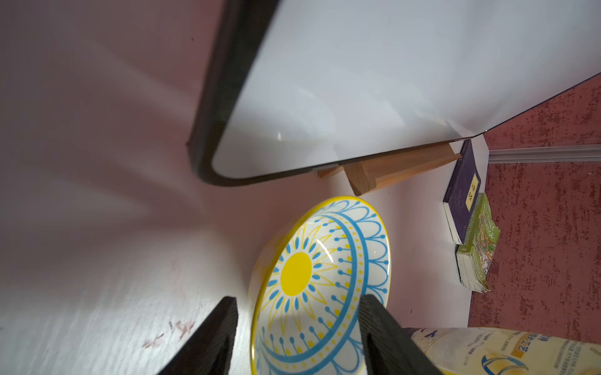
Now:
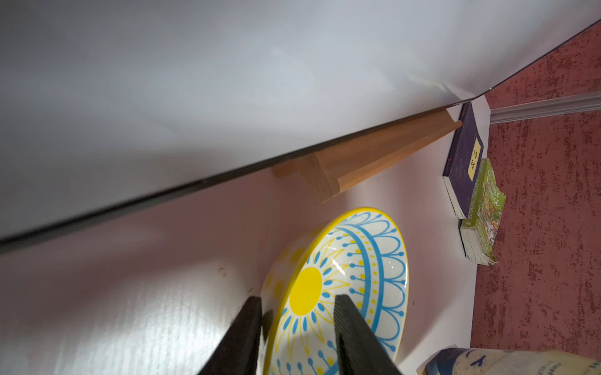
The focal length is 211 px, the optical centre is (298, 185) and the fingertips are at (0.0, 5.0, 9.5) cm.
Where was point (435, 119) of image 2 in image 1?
[438, 150]
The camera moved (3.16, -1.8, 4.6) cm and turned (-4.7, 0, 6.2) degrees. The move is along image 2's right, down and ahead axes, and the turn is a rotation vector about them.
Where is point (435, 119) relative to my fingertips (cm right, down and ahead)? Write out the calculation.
Same point in image 1: (438, 150)
Lens distortion: small
With the camera's turn undone = (438, 150) rotated by (4.7, 0, -6.2) degrees = (435, 117)
Shift in y = 117 - 119 = -2 px, too small to triangulate
Depth: about 18.2 cm
Right of the camera: about 11.8 cm
Down from the camera: about -5.4 cm
Offset = (right, down, depth) - fingertips = (11.8, -5.4, 18.2) - (0.0, 5.0, 9.5) = (11.8, -10.4, 8.7) cm
Is that point where the fingertips would close? no
